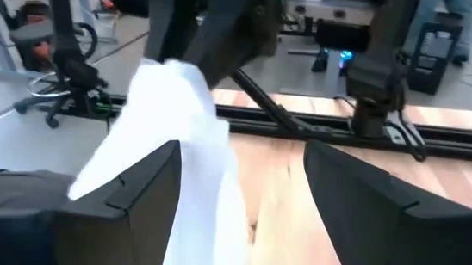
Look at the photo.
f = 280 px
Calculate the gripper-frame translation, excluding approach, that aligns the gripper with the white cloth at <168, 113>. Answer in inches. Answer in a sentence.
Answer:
Aiming the tool tip at the white cloth at <168, 113> without moving forward requires 1.3 in left and 0.4 in up.
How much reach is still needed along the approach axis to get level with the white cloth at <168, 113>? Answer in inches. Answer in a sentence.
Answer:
In the pointing direction, the distance still to close between the jaws and the white cloth at <168, 113> is 0.7 in.
